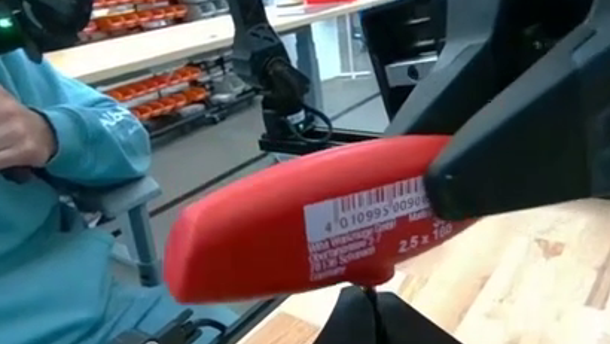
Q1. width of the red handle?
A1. 0.9 in.

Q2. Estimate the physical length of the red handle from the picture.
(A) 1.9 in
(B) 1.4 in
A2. A

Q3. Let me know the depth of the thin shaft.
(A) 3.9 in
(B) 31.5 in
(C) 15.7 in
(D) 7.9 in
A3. A

